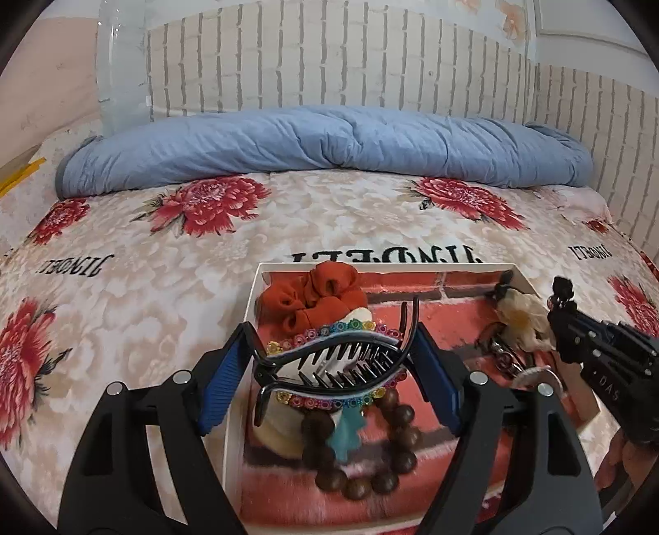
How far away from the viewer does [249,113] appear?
24.00 inches

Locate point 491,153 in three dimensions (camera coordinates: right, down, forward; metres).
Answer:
(0.474, -0.316, 0.583)

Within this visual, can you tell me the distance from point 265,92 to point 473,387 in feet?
3.450

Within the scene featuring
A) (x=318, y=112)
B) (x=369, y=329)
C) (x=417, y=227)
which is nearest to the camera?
(x=369, y=329)

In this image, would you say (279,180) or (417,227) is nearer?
(417,227)

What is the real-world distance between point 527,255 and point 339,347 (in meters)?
0.407

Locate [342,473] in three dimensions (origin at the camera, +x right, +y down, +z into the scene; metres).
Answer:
(0.008, 0.126, 0.113)

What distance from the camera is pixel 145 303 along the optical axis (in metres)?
0.240

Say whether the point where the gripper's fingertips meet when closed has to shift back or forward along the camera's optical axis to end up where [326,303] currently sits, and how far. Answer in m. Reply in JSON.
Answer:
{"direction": "forward", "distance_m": 0.085}

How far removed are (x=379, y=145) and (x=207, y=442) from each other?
0.636 m

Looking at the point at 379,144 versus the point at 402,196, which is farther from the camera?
the point at 379,144

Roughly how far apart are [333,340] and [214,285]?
21.8 centimetres

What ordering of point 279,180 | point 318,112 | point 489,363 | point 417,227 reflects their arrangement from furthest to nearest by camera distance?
point 318,112 → point 279,180 → point 417,227 → point 489,363

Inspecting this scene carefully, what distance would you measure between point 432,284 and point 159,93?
46.43 inches

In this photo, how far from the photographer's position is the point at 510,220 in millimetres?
451

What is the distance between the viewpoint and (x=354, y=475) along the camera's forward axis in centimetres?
12.8

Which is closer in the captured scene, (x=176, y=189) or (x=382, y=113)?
(x=176, y=189)

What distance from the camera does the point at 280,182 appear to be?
0.530 metres

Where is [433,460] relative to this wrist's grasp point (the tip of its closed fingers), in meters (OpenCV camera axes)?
(0.077, 0.113, 0.003)

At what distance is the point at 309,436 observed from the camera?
12.0cm

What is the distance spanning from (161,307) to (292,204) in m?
0.286

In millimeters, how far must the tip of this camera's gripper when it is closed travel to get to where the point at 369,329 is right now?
30

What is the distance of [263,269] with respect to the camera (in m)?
0.258

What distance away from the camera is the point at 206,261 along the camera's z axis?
30.8 centimetres

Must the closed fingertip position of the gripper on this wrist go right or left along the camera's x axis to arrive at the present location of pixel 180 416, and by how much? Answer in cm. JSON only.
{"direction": "left", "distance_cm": 4.0}

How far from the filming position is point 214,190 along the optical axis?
49.4cm

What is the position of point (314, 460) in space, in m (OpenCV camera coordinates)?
(-0.008, 0.113, 0.112)
